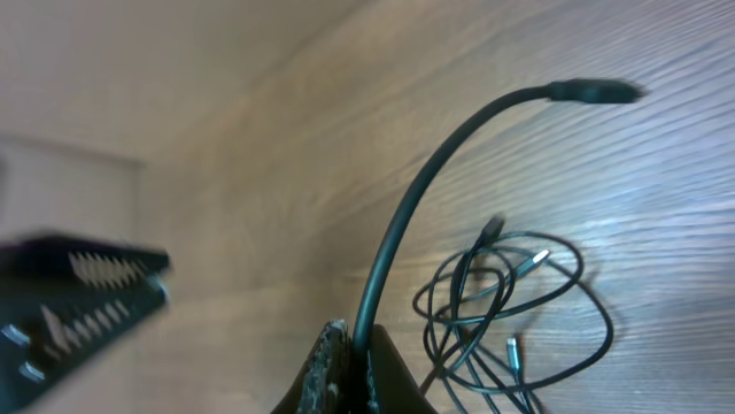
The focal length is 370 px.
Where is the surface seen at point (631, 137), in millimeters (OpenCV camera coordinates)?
(232, -59, 320)

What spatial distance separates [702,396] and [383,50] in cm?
47.9

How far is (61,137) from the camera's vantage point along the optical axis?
80.9cm

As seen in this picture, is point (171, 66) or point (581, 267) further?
point (171, 66)

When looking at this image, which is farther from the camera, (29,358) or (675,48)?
(675,48)

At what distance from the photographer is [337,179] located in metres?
0.536

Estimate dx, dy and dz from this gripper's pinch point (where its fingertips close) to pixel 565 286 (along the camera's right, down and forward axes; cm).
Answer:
(18.5, 4.0, 24.5)

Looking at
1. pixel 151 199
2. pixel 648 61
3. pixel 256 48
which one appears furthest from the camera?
pixel 151 199

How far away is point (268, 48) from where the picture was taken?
0.615 meters

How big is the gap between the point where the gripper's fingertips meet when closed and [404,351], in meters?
0.373

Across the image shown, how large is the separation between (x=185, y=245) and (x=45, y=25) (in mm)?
443

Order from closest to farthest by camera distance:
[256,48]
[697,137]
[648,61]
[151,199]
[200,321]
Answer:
1. [697,137]
2. [648,61]
3. [256,48]
4. [200,321]
5. [151,199]

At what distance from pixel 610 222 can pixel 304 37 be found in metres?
0.504

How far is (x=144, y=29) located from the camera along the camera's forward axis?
1.782 feet

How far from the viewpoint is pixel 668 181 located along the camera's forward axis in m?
0.301

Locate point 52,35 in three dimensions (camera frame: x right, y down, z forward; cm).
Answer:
(-45.2, -24.6, 53.6)

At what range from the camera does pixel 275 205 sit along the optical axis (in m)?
0.618

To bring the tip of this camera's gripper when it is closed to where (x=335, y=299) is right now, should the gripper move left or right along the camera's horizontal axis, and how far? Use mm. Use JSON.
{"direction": "left", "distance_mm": 39}

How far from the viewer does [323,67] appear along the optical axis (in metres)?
0.580

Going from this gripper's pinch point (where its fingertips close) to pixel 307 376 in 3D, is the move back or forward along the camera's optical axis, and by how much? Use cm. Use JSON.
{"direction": "back", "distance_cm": 3.0}

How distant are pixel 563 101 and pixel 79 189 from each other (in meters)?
1.041

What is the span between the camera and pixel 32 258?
22.0 centimetres

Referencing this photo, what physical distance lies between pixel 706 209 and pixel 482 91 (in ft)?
0.736

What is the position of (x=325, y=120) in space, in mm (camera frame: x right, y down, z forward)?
(-58, -128, 563)

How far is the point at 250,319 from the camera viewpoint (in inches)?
24.76

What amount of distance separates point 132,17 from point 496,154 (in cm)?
53.0

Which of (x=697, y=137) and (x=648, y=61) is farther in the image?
(x=648, y=61)
